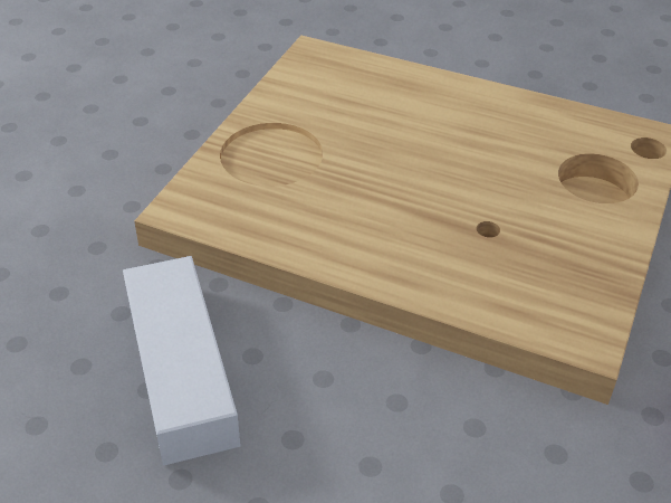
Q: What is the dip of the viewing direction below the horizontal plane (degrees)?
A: 44 degrees.
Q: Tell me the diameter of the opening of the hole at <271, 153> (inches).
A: 2.0 in.
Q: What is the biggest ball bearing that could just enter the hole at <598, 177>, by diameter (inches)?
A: 1.5 in.
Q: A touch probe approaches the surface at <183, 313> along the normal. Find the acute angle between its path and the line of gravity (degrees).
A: 0 degrees.
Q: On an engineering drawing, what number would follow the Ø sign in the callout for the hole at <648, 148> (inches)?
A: 0.7 in.
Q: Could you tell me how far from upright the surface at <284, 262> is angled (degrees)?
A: 89 degrees.
